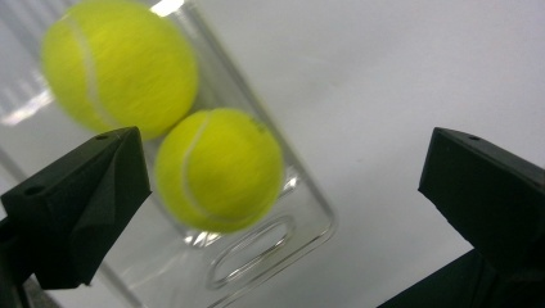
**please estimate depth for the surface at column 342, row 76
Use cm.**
It's 18.2 centimetres away.

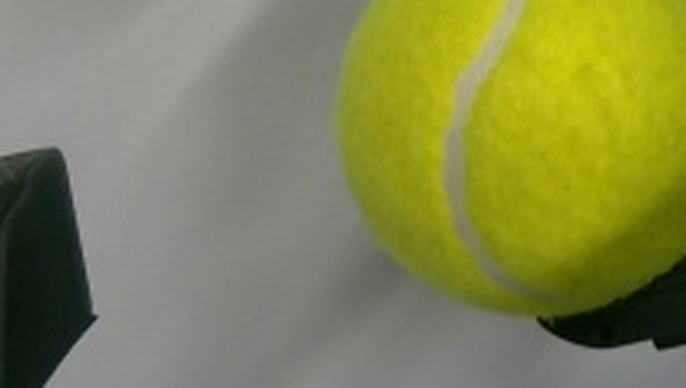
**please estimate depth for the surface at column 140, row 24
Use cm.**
It's 18.3 centimetres away.

